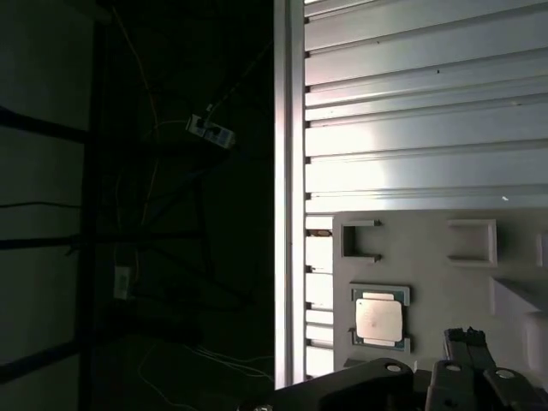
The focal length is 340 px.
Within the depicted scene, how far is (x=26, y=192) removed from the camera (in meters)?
1.473

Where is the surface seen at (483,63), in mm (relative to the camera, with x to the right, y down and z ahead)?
(182, -128, 289)

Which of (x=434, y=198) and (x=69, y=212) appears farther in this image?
(x=69, y=212)

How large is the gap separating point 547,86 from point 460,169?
0.086 m

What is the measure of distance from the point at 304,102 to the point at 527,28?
202mm

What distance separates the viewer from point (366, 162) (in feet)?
1.106

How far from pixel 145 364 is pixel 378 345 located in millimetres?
1621

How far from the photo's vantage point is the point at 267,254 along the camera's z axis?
4.294 ft

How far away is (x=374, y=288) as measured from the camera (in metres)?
0.323

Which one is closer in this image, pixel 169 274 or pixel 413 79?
pixel 413 79

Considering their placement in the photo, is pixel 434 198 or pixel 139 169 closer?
pixel 434 198

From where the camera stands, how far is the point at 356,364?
0.328 meters

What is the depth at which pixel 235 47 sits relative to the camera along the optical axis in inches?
56.82

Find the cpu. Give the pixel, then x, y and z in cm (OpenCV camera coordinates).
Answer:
(378, 319), at (10.0, 10.1, 31.7)

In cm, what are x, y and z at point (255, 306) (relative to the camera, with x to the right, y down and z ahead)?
(-6.5, 36.7, 132.6)

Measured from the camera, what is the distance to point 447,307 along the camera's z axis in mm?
293

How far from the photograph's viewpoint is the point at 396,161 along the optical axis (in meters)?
0.323

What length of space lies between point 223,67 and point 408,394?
1554 millimetres
